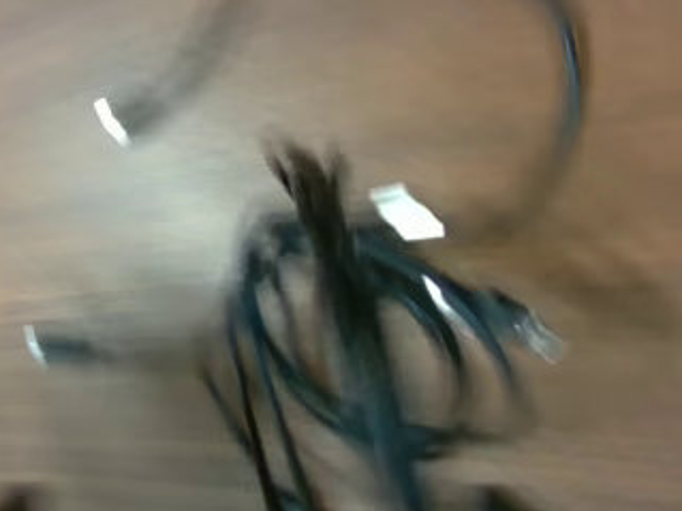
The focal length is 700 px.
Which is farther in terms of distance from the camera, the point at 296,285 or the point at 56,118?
the point at 56,118

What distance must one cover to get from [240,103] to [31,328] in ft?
0.531

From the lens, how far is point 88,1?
0.331 meters

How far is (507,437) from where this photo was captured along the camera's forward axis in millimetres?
248

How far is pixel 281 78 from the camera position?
0.942ft

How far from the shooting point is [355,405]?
10.64 inches

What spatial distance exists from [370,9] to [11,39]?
0.668 ft

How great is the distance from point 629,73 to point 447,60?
2.39 inches

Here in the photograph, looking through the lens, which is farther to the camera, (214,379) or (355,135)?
(214,379)

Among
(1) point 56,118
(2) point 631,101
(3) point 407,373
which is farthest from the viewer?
(1) point 56,118

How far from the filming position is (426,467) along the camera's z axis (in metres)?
0.259

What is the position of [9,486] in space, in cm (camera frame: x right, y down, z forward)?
(-17.4, 12.2, 34.5)

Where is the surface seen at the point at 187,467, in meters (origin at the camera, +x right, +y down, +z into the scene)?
(-0.068, 0.094, 0.301)

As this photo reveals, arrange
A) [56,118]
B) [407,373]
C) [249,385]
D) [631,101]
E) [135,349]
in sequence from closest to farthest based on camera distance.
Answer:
[631,101], [407,373], [249,385], [135,349], [56,118]

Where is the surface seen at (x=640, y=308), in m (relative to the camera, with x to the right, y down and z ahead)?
(0.095, 0.017, 0.233)

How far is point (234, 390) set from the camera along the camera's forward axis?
0.959ft

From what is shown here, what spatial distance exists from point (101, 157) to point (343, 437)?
0.571 ft

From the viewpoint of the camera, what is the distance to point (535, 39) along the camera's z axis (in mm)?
248

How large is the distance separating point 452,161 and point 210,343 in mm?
127

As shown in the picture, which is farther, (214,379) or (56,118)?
(56,118)

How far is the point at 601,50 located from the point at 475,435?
138mm

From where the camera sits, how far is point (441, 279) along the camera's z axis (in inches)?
10.17

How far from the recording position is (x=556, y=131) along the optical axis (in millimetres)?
244
